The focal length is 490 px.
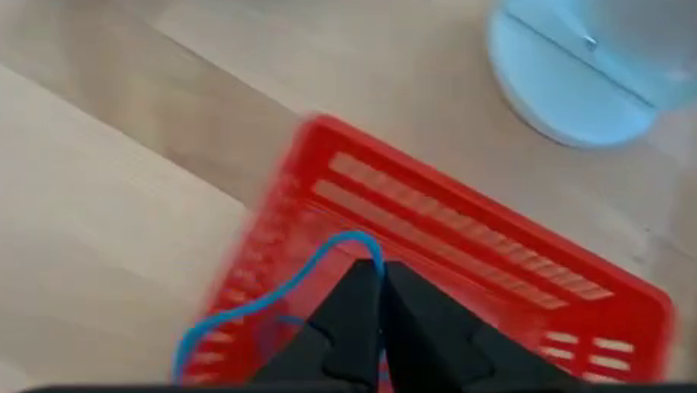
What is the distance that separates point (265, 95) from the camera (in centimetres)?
22.0

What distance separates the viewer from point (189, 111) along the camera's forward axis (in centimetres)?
20.9

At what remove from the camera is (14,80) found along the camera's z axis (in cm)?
19.4

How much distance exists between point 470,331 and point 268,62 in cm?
18.0

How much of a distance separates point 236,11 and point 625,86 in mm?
198

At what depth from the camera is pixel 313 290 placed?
0.665 feet

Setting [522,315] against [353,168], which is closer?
[353,168]

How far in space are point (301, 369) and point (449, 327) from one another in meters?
0.025

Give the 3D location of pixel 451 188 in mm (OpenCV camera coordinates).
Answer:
(34, -3, 166)

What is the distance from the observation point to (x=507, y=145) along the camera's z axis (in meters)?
0.246

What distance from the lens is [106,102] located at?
201 millimetres

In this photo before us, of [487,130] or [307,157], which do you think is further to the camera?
[487,130]

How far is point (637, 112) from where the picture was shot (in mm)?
259

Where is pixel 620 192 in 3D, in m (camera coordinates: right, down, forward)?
(0.142, -0.002, 0.258)

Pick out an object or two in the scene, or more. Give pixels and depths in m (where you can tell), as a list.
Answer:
- red basket (463, 256): 0.206 m
- thin blue rubber band (260, 304)

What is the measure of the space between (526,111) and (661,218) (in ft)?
0.310

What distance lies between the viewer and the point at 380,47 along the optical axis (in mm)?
240

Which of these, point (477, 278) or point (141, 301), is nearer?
point (141, 301)
